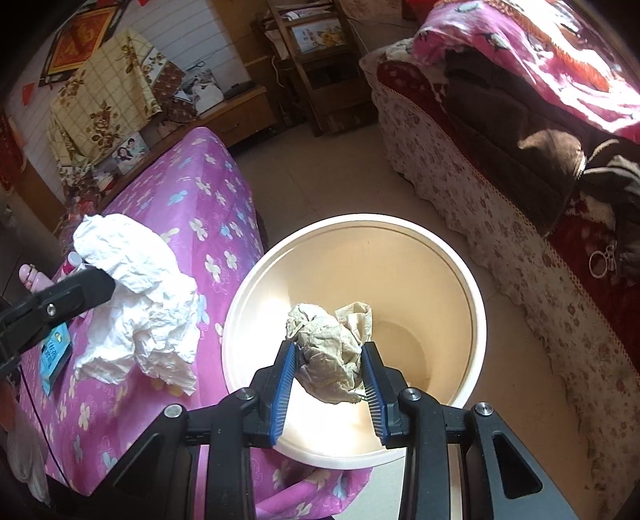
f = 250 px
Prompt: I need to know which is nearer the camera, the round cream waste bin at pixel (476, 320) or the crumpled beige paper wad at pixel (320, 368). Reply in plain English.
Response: Between the round cream waste bin at pixel (476, 320) and the crumpled beige paper wad at pixel (320, 368), the one that comes first in depth is the crumpled beige paper wad.

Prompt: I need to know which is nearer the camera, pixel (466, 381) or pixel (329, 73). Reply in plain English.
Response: Between pixel (466, 381) and pixel (329, 73), the one that comes first in depth is pixel (466, 381).

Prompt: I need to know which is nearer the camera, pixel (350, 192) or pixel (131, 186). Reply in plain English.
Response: Between pixel (350, 192) and pixel (131, 186), the one that comes first in depth is pixel (131, 186).

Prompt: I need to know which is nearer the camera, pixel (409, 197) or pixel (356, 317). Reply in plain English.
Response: Between pixel (409, 197) and pixel (356, 317), the one that comes first in depth is pixel (356, 317).

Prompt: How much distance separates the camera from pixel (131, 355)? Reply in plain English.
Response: The distance between the lens and pixel (131, 355) is 0.10 meters.

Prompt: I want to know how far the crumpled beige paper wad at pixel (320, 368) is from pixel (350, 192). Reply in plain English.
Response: Between the crumpled beige paper wad at pixel (320, 368) and pixel (350, 192), the distance is 0.86 meters.

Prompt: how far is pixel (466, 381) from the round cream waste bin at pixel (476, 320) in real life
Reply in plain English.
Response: distance from the round cream waste bin at pixel (476, 320) to pixel (466, 381) is roughly 0.05 meters

